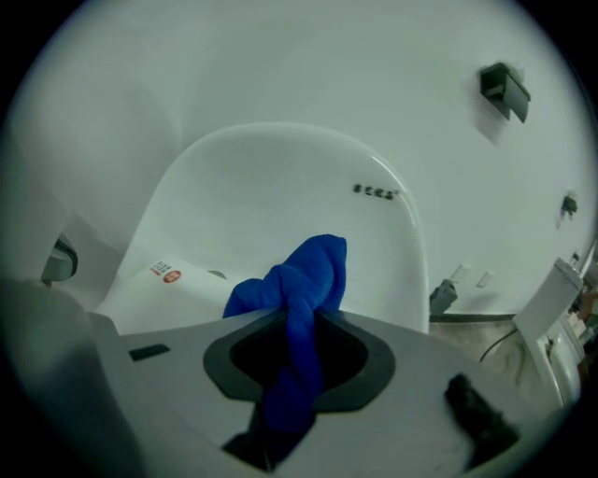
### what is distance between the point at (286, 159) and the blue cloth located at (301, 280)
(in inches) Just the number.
5.1

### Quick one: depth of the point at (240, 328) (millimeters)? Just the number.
65

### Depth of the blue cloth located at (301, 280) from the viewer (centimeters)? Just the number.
10.7

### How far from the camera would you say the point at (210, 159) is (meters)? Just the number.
0.151

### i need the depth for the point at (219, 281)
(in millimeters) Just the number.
140

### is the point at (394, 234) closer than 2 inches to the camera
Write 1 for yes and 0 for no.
0

